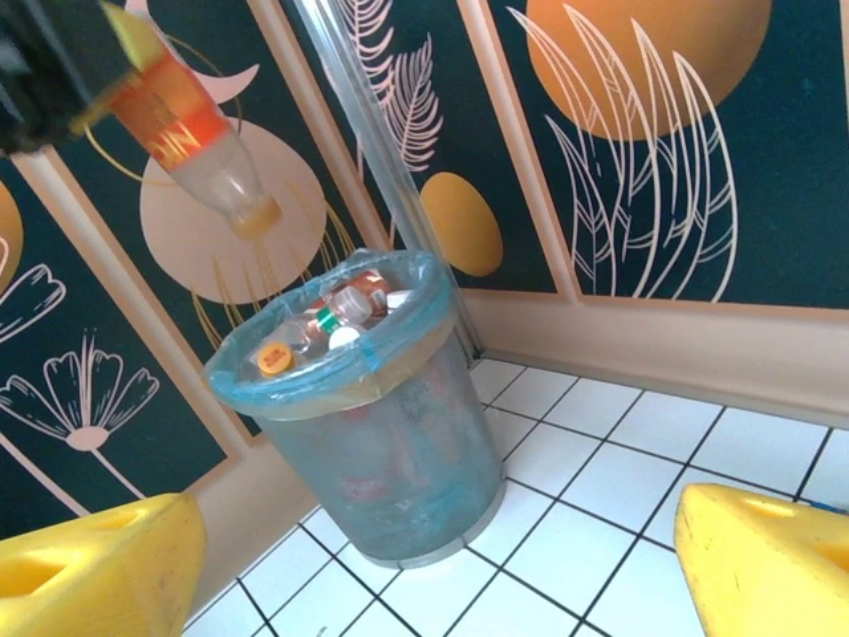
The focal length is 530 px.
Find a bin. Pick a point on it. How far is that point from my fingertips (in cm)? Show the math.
Where the fingertips would meet: pixel (435, 517), depth ≈ 9.3 cm
Bin: pixel (378, 424), depth ≈ 49.1 cm
Ahead = object depth − fingertip depth = 49.1 − 9.3 = 39.8 cm
Right of the fingertips ≈ -4.5 cm
Down from the fingertips ≈ 5.9 cm
Total distance = √(ahead² + right² + down²) = √(39.8² + (-4.5)² + 5.9²) = 40.5 cm
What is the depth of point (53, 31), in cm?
28.5
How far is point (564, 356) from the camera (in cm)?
82.1
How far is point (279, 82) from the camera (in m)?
0.739
